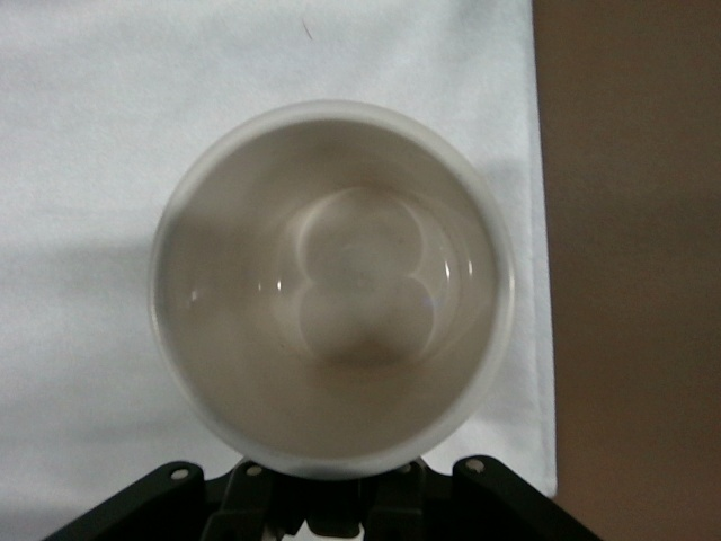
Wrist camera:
Prompt: What distance separates the spot at [33, 381] from the camera, in meters? Tell me briefly.
Response: About 0.237 m from the camera.

Prompt: What is the depth value of the spot at [573, 283], in meters? Tell me briefly.
Response: Looks like 0.233 m.

Prompt: Which is closer to where the photo was taken from, the spot at [293, 197] or the spot at [81, 89]? Tell me briefly.
Response: The spot at [293, 197] is nearer.

Prompt: Between the spot at [587, 83] and the spot at [293, 197], what's the distance, in meters? Tell me briefly.
Response: 0.168 m or so.

Prompt: Please tell me the depth of the spot at [604, 515] as seen from the camera. Use meters. Tell me briefly.
Response: I'd estimate 0.242 m.

